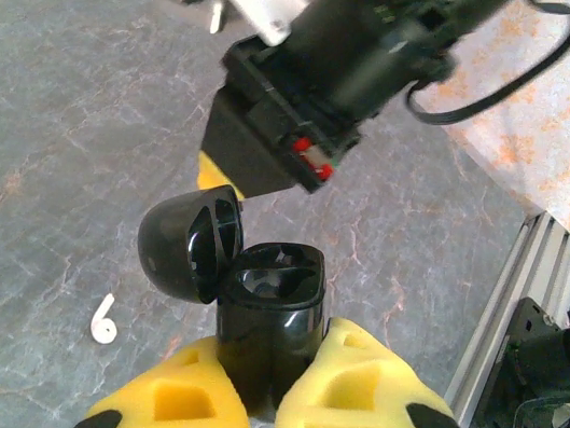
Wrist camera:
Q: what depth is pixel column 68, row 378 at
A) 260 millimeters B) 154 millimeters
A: A)
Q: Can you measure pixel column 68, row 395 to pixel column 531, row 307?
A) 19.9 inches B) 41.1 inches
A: A)
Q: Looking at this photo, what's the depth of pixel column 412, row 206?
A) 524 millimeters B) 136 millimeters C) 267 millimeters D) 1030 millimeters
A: A)
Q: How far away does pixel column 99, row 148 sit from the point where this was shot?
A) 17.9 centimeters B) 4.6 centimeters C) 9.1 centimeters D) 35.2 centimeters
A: D)
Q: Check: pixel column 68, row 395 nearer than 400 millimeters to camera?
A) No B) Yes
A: B)
